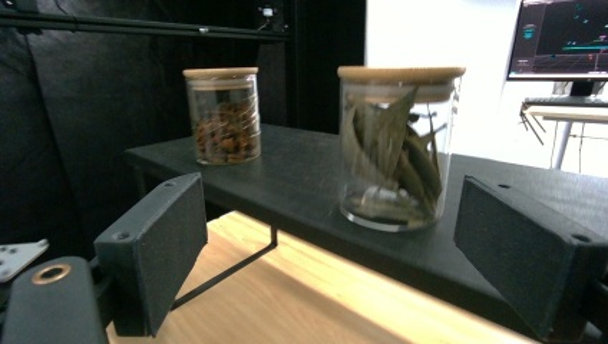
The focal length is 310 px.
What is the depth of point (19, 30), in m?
0.867
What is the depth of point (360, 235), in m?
0.165
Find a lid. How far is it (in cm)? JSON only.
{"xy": [192, 75], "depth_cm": 27.1}
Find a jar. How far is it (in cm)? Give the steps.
Location: (397, 103)
Edges: (398, 231), (400, 69)
Size in pixels = √((400 − 398)² + (231 − 69)²) = 162 px
Physical size ≈ 8.4 cm
Depth = focal length × physical size / size in pixels = 310 × 8.4 / 162 = 16.1 cm
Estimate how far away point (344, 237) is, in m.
0.166
